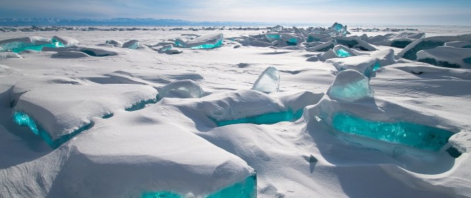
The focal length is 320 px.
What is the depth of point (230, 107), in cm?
303.5
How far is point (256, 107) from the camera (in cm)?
310.8
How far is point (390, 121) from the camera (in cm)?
270.4
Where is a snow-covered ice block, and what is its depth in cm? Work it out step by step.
Pixel: (78, 105)
Edges: (14, 117), (157, 92)
Size in the image = sqrt((157 - 14)^2 + (117 - 92)^2) = 145 px
Physical size: about 124.6 cm
Depth = focal length * physical size / size in the image = 320 * 124.6 / 145 = 275.0 cm
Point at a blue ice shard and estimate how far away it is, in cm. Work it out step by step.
Pixel: (392, 131)
Edges: (332, 121), (446, 140)
Size in the image = sqrt((446 - 332)^2 + (140 - 121)^2) = 116 px
Physical size: about 99.1 cm
Depth = focal length * physical size / size in the image = 320 * 99.1 / 116 = 273.4 cm
